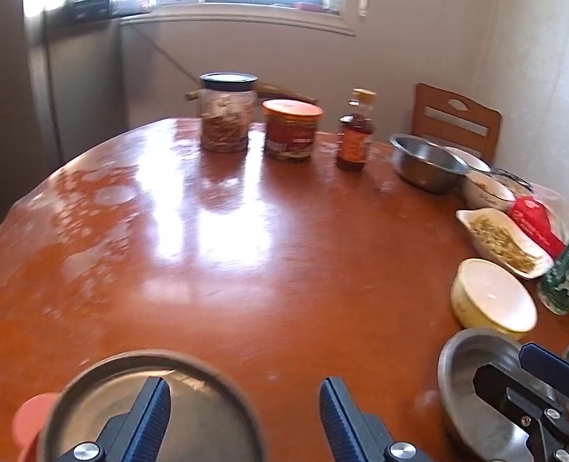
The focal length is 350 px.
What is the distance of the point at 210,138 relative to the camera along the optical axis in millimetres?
604

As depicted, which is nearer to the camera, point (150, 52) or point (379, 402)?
point (379, 402)

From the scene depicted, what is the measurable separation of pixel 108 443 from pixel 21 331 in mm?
274

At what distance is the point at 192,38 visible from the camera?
1212 mm

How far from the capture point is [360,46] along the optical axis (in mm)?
1270

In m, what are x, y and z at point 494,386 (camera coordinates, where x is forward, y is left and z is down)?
(0.128, -0.103, 0.067)

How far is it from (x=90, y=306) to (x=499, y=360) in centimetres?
41.5

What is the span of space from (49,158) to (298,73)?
0.993 metres

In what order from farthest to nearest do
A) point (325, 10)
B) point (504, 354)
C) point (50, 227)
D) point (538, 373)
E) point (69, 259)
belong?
point (325, 10) > point (50, 227) > point (69, 259) > point (504, 354) > point (538, 373)

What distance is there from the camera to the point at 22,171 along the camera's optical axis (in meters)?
0.767

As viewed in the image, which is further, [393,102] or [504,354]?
[393,102]

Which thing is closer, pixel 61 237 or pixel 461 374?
pixel 461 374

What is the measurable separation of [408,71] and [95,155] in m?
1.300

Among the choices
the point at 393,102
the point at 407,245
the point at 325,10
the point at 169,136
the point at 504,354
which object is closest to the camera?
the point at 504,354

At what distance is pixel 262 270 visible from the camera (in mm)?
370

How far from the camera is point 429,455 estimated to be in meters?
0.220

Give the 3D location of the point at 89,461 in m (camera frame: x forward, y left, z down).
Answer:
(0.059, 0.047, 0.054)

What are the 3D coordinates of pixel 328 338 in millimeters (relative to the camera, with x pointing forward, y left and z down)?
(307, -42, 99)

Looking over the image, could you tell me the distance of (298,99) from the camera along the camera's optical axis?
132.1 centimetres

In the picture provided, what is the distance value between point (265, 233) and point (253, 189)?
113mm

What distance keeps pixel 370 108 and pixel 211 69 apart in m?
0.956

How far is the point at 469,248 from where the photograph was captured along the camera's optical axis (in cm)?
49.0

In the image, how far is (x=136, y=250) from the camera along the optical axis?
0.366 meters
